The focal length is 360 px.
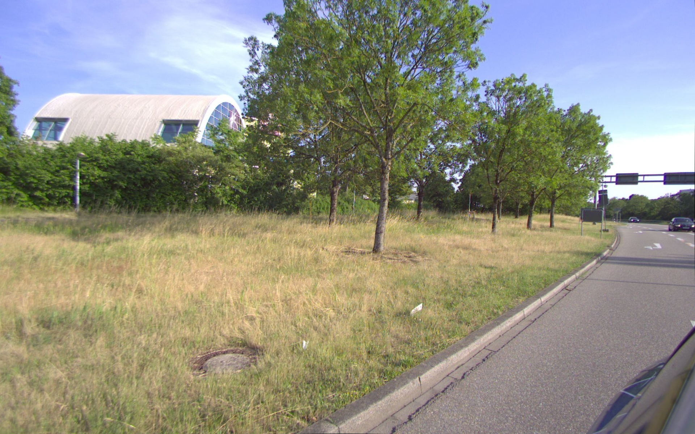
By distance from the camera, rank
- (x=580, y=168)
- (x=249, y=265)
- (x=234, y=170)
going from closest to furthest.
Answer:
(x=249, y=265) < (x=234, y=170) < (x=580, y=168)

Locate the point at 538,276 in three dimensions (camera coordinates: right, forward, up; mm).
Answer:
(4175, 7684, -1316)

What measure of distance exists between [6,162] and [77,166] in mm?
4733

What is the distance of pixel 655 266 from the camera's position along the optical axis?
10190 mm

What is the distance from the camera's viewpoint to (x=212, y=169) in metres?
28.5

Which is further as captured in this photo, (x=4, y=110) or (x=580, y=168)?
(x=580, y=168)

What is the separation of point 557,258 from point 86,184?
24.5 metres

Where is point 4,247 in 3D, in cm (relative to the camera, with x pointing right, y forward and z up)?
(-834, 886, -82)

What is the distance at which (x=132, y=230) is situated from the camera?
41.8 feet

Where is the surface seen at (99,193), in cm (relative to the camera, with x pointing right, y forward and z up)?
(-1485, 2195, 114)

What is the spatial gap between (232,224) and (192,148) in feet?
52.2

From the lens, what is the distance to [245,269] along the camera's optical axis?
25.8ft

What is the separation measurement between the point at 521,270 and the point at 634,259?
657cm

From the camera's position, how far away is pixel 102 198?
22038mm

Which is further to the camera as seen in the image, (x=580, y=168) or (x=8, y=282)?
(x=580, y=168)

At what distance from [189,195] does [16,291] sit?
23.1 m

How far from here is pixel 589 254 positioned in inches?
477

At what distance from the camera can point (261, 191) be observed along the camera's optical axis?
31213mm

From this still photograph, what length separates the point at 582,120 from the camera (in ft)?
78.3

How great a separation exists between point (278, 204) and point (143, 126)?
2343 centimetres

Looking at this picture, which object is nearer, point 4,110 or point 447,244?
point 447,244

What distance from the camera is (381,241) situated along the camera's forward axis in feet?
46.4

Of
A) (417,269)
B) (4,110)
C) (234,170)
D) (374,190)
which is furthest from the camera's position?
(374,190)
